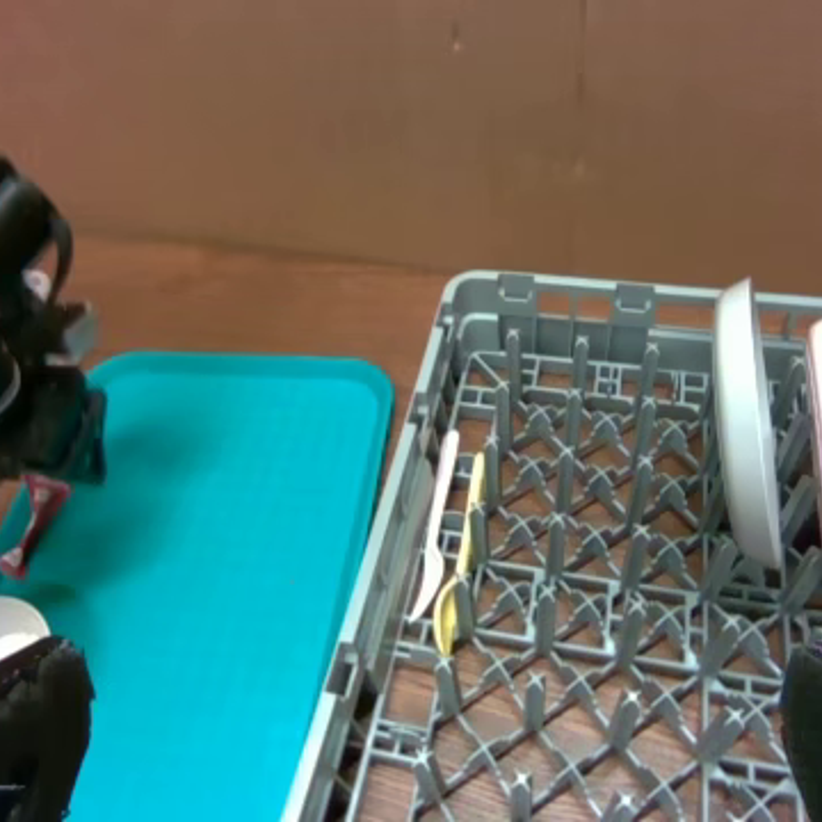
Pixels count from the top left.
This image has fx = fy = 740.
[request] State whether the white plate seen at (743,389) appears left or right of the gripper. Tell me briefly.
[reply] Right!
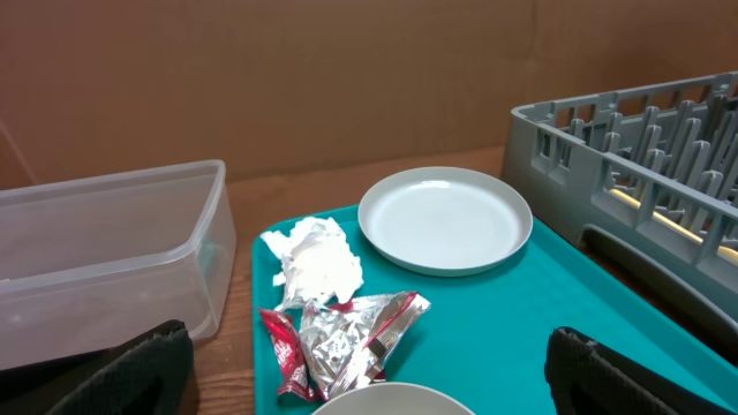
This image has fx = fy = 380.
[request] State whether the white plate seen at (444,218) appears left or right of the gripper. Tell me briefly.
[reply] Right!
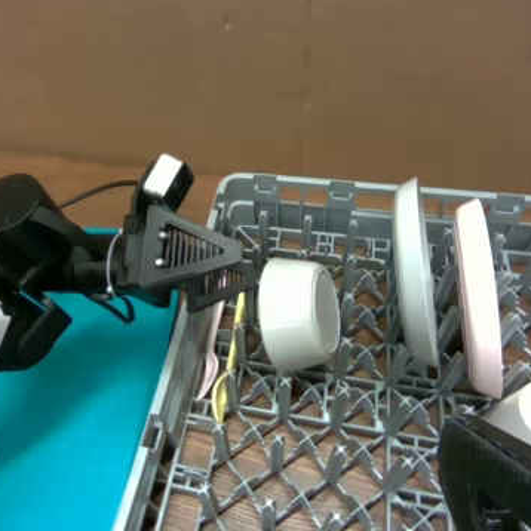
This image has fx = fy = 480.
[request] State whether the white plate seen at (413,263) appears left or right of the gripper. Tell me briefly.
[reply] Right!
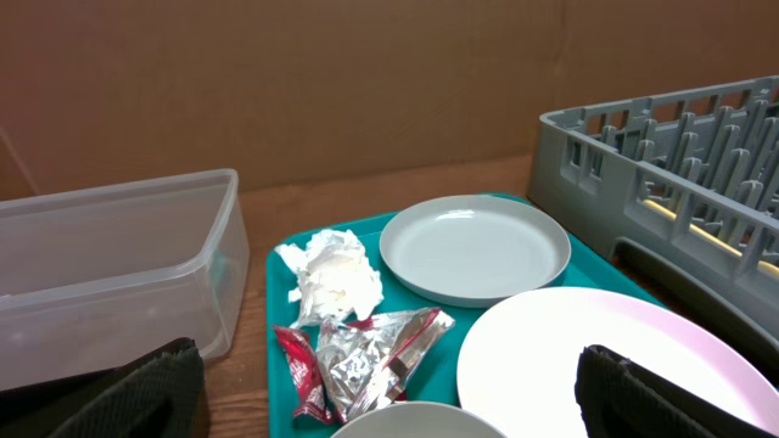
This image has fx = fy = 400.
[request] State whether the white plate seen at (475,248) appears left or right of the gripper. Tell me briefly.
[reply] Right!
